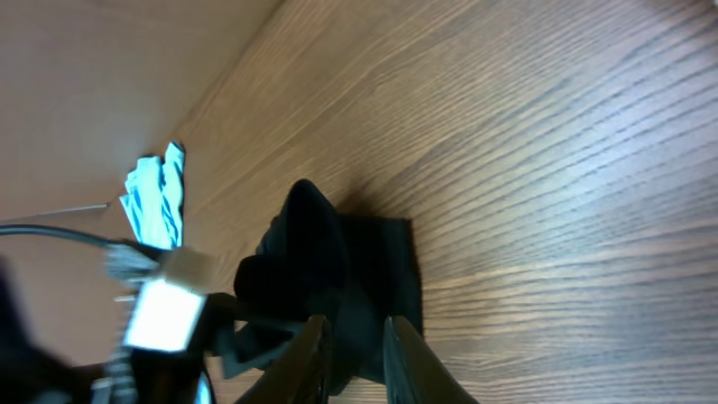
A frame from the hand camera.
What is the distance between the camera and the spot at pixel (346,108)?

15.7 in

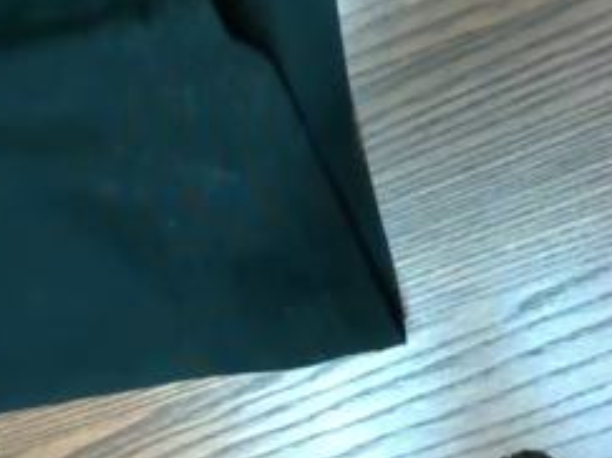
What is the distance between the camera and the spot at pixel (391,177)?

11.0 in

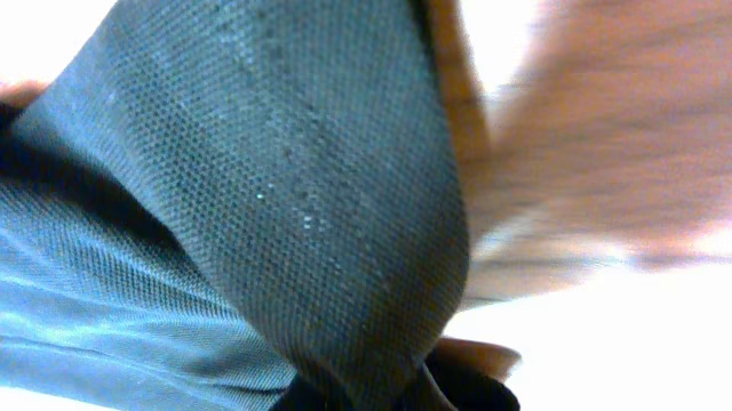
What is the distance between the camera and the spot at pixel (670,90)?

1.9 in

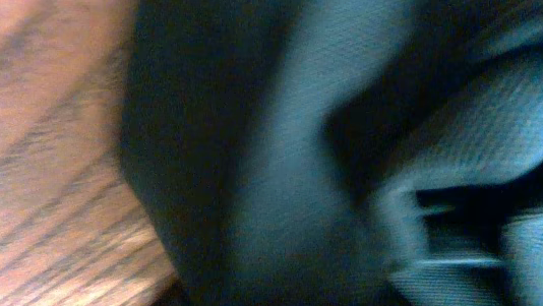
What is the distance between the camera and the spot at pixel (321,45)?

2.8 in

